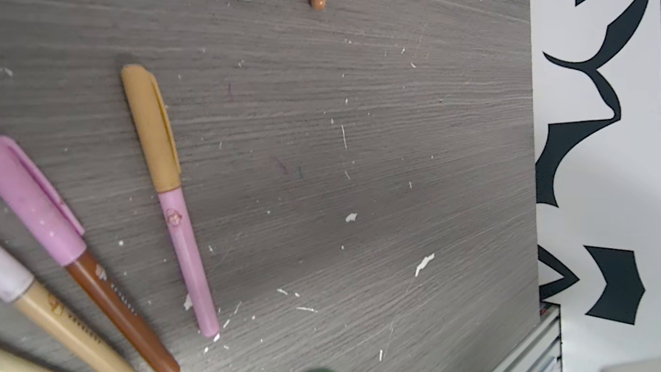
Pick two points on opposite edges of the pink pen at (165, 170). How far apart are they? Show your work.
True span ~ 13.9 cm
Edges: (134, 65), (215, 334)
Apparent span = sqrt((215 - 134)**2 + (334 - 65)**2) = 281 px
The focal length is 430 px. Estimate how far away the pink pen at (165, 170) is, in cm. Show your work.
Distance from the camera = focal length * true span / apparent span = 430 * 13.9 / 281 = 21.3 cm
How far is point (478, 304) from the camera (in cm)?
47.7
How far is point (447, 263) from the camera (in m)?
0.43
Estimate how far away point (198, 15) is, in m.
0.24
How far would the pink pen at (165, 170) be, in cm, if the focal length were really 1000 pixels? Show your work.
Distance from the camera = focal length * true span / apparent span = 1000 * 13.9 / 281 = 49.5 cm
